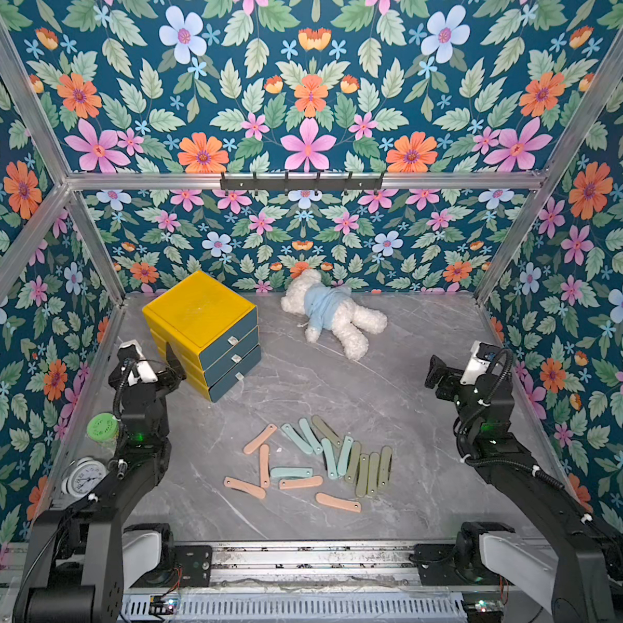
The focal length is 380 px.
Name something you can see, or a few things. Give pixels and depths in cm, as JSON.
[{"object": "black hook rail", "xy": [255, 184], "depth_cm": 93.6}, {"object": "mint knife right slanted", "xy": [346, 450], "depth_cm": 89.6}, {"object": "pink knife", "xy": [233, 483], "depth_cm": 85.3}, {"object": "mint knife centre upright", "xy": [332, 469], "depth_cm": 86.8}, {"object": "pink knife", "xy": [352, 506], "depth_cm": 82.5}, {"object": "green lidded small jar", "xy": [99, 429], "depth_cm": 88.5}]
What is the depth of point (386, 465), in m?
0.870
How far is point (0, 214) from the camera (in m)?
0.762
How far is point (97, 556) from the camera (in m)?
0.422
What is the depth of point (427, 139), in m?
0.882
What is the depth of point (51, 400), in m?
0.931
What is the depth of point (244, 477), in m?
0.865
